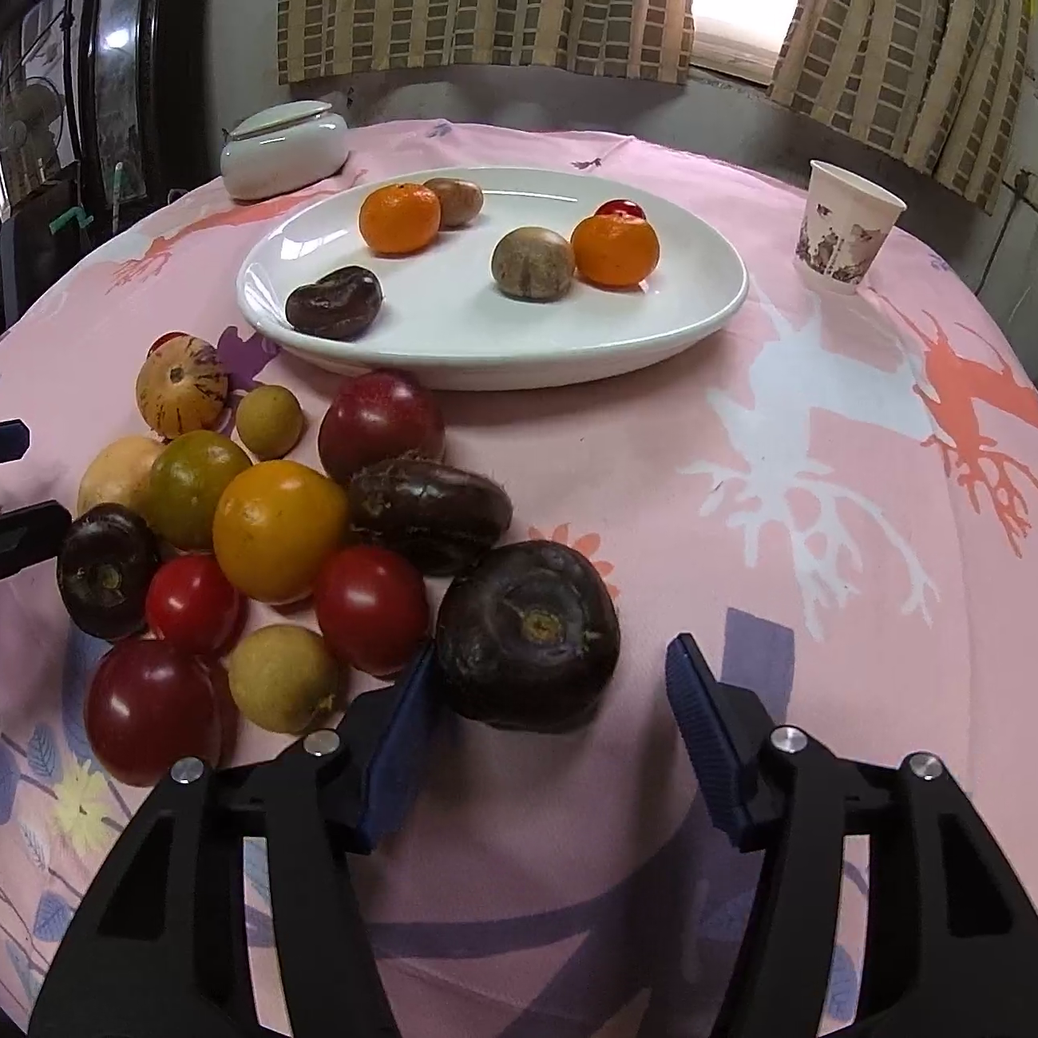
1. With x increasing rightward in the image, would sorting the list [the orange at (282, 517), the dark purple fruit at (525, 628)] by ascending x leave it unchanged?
yes
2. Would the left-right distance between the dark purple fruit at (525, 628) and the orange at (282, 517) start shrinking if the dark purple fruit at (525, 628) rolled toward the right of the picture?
no
